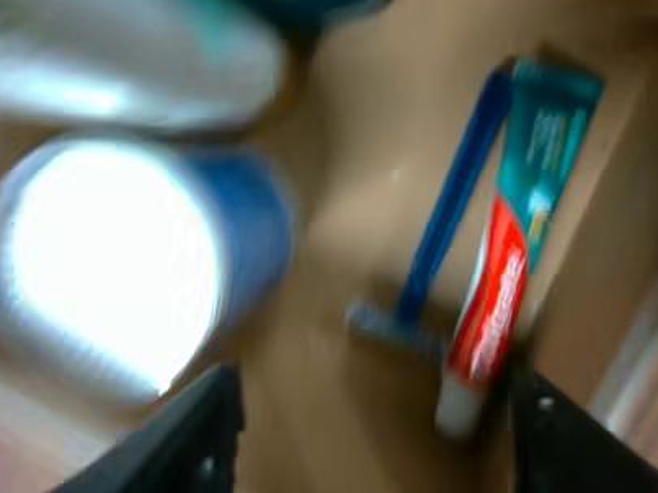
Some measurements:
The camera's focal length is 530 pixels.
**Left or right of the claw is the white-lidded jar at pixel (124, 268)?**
left

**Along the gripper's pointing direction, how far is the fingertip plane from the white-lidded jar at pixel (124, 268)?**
approximately 6.5 cm

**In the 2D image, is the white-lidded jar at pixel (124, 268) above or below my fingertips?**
above

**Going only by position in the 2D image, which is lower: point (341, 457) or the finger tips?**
point (341, 457)

